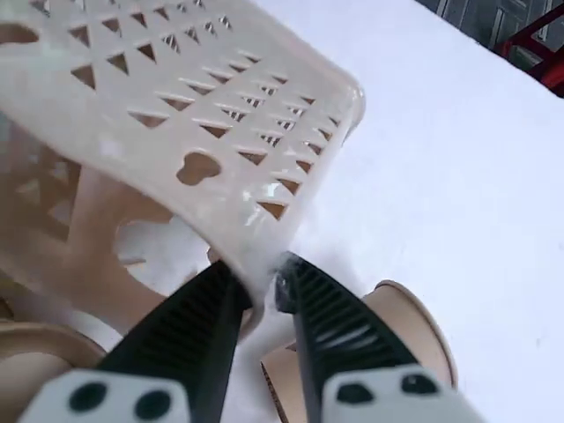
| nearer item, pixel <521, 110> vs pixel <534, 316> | pixel <534, 316> |
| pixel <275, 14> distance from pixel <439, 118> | 15.6 cm |
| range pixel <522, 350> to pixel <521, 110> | 21.1 cm |
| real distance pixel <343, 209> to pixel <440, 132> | 11.6 cm |
